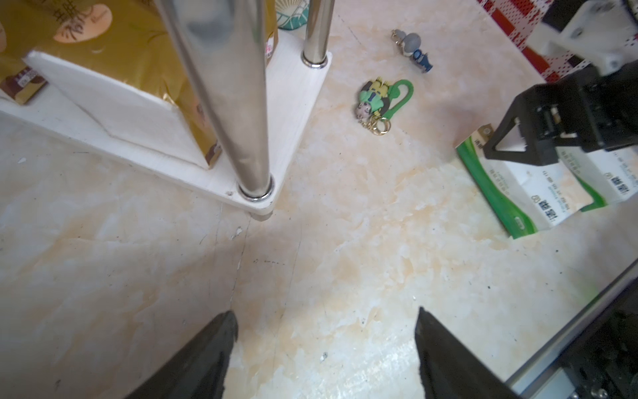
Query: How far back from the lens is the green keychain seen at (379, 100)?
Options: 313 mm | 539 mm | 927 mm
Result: 313 mm
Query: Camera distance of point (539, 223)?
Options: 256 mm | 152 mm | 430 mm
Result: 256 mm
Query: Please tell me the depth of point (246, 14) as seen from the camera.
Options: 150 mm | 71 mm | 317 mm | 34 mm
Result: 71 mm
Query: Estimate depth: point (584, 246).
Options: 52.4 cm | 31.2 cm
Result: 31.2 cm
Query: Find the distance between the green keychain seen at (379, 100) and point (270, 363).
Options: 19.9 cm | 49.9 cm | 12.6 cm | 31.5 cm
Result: 31.5 cm
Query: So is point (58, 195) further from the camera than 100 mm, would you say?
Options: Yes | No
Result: Yes
